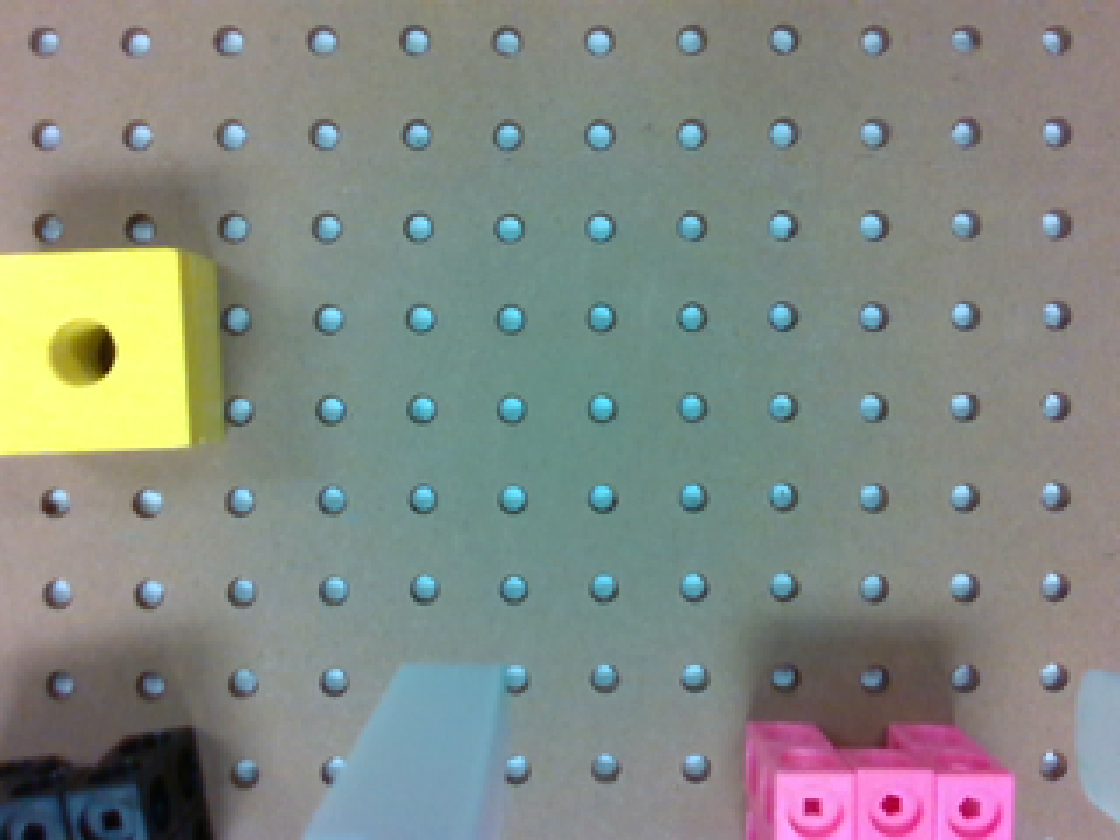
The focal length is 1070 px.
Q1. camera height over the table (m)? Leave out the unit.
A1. 0.30

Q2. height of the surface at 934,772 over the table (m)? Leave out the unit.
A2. 0.04

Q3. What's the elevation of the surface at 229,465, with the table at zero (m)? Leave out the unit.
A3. 0.00

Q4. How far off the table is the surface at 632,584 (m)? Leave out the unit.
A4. 0.00

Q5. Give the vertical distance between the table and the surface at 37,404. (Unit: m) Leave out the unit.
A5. 0.03

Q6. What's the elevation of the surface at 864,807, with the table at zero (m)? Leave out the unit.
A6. 0.04

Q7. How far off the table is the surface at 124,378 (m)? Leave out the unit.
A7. 0.03

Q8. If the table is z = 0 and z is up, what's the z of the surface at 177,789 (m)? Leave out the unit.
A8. 0.02

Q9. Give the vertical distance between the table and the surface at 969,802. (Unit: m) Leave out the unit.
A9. 0.03

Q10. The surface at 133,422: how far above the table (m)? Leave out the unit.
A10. 0.03

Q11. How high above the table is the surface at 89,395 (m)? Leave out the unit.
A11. 0.03

